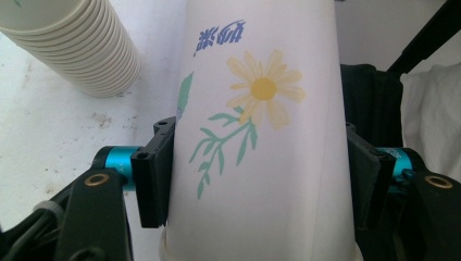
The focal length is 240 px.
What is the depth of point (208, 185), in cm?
6.9
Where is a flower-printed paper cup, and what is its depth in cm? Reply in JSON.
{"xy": [261, 201], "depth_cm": 6.5}
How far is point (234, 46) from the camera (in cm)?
7.2
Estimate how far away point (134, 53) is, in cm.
23.5
